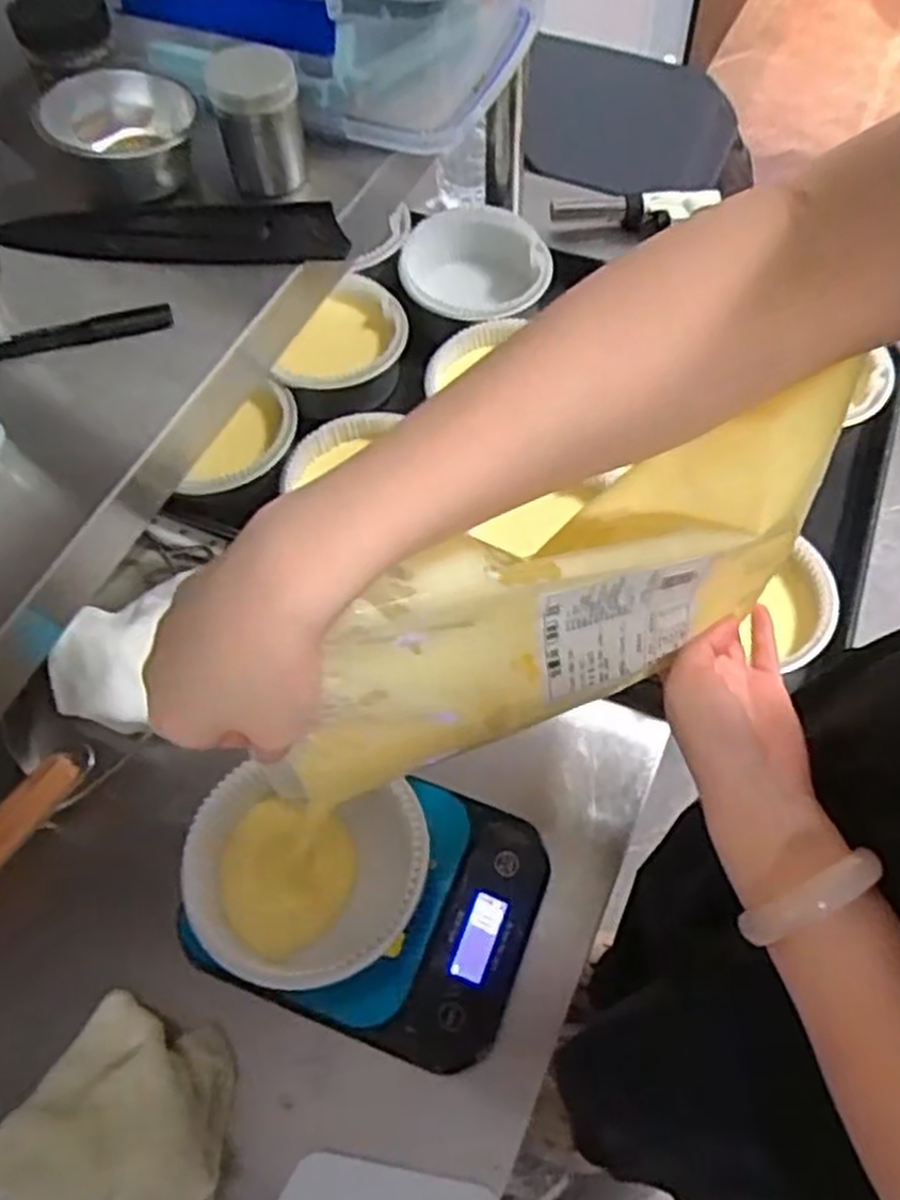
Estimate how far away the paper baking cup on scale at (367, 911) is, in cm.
50.2
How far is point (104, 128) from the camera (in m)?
0.50
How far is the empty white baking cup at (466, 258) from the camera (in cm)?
78.2
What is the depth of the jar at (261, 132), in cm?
51.7
